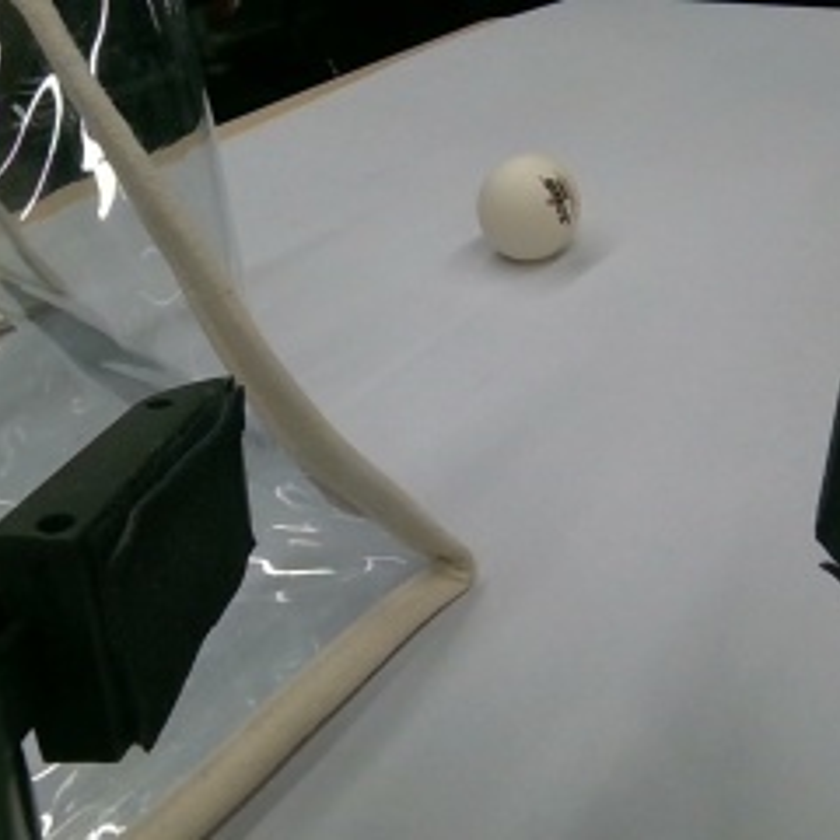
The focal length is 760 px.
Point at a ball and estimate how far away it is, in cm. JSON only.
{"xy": [530, 208], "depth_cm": 28.4}
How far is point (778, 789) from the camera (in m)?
0.14
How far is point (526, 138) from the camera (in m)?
0.41
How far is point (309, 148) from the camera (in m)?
0.43
